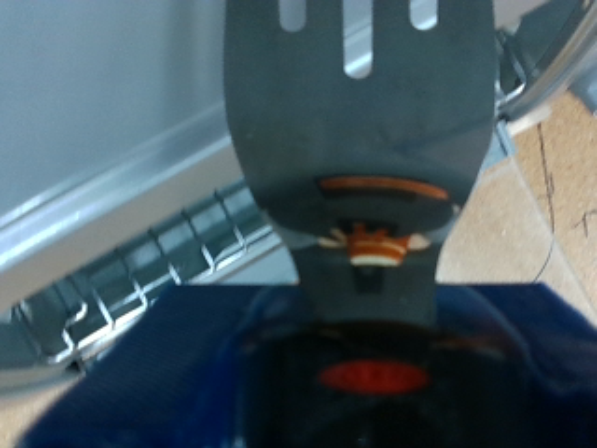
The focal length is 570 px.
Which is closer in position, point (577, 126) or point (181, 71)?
point (181, 71)

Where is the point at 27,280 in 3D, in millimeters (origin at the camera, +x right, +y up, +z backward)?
(-86, -18, -175)

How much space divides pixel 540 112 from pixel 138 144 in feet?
0.907

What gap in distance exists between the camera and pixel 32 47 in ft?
0.535

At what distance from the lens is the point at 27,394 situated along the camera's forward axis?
267 mm

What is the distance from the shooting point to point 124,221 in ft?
0.578

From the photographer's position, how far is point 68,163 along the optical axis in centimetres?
16.4

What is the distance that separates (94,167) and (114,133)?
0.011m

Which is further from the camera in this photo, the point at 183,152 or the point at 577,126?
the point at 577,126

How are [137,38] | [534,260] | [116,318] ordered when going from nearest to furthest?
[137,38], [116,318], [534,260]

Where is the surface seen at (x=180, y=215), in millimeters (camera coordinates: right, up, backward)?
(-62, 4, -278)

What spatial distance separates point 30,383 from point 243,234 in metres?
0.120

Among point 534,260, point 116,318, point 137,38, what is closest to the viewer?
point 137,38

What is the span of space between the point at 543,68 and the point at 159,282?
21.4 cm

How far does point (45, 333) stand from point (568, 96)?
38.5 centimetres

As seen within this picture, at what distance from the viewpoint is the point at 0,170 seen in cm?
16.2

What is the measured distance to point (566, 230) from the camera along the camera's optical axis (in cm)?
42.4

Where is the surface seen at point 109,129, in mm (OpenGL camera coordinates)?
(-57, 27, -164)

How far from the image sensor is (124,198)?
16.8 centimetres

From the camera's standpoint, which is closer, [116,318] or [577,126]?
[116,318]

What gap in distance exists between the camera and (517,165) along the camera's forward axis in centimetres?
42.4

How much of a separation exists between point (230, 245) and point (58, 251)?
113mm

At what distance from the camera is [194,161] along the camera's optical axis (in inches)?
6.66
